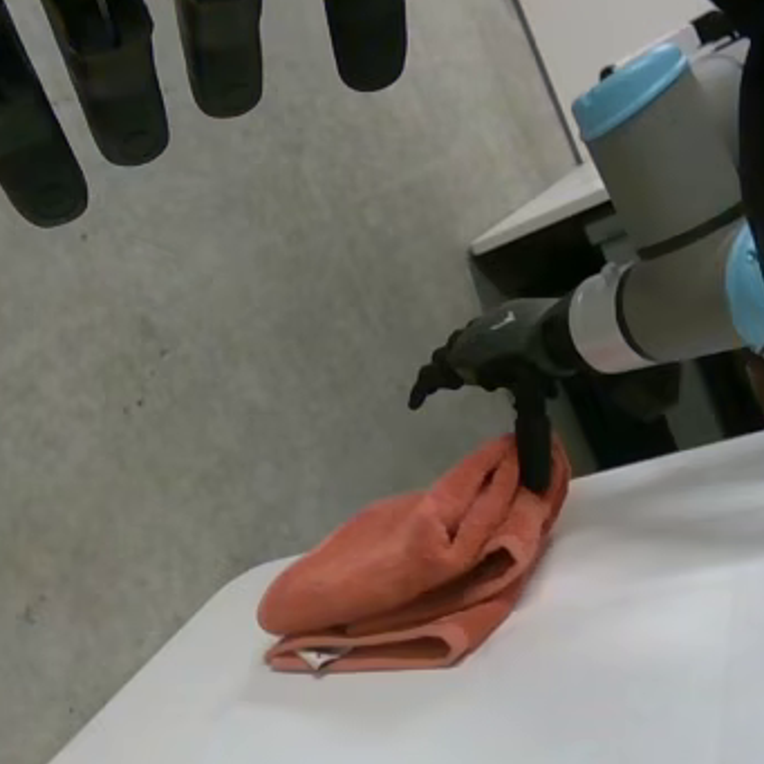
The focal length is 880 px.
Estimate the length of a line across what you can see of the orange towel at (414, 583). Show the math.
Actual size ≈ 24.8 cm
Endpoints: (268, 662), (562, 504)
Size in the image = √((562 - 268)² + (662 - 504)²) = 334 px
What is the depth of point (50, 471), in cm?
78.8
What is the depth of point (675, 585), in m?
0.529
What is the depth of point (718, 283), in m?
0.465
